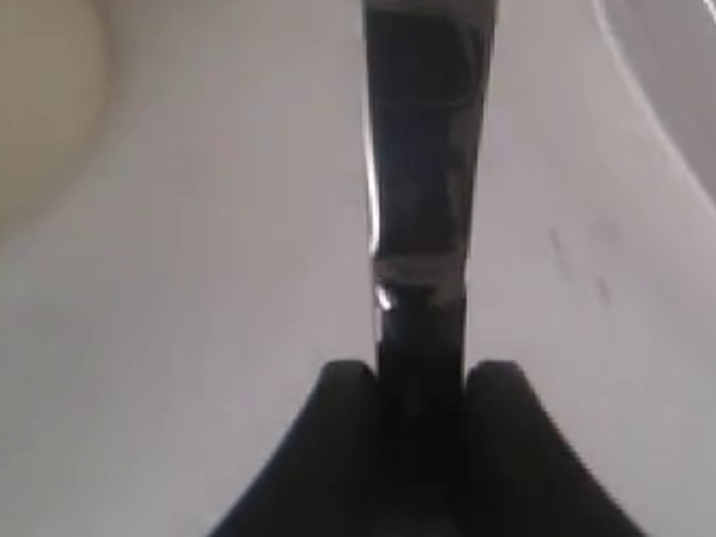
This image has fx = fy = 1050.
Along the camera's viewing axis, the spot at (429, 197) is 9.2 centimetres out.
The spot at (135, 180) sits 32.2 centimetres from the camera.
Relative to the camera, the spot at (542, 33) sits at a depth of 30.6 centimetres.
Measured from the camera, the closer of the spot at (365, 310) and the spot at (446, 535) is the spot at (446, 535).
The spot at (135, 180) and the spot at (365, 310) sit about 8.3 centimetres from each other.
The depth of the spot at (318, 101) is 31.5 centimetres.
